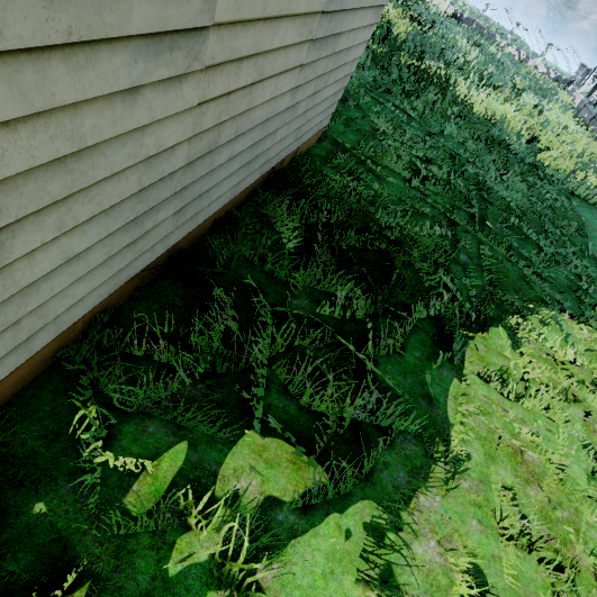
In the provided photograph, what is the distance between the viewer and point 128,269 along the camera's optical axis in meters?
3.08

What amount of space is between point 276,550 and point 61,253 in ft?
8.63

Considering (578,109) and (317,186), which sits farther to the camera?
(578,109)

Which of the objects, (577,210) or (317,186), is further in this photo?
(577,210)

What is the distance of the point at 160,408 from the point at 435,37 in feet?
73.1

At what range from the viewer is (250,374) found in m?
3.56

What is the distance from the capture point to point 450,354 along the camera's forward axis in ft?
16.2

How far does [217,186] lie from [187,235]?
2.08 feet

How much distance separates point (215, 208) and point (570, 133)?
22.5 metres

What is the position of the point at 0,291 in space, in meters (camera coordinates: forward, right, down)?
(1.86, -1.61, -0.04)

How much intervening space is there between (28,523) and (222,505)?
1.24 metres

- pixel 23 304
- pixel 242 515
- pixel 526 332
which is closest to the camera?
pixel 23 304

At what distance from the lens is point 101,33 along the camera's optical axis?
1.52 m

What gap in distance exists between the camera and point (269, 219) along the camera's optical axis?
17.0 ft

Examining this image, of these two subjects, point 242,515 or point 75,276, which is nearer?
point 75,276

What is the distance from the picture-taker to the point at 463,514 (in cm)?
364

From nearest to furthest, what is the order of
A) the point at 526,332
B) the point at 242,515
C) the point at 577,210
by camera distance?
the point at 242,515 < the point at 526,332 < the point at 577,210

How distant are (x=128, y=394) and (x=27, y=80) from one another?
2.28 meters

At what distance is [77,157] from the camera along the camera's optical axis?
5.96ft

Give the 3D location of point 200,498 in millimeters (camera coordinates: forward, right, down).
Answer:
(2753, -762, 1548)

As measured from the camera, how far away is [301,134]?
5742 millimetres

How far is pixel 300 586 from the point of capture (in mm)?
2697

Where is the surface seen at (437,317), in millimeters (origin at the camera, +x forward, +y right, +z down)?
(5416, 2044, 281)
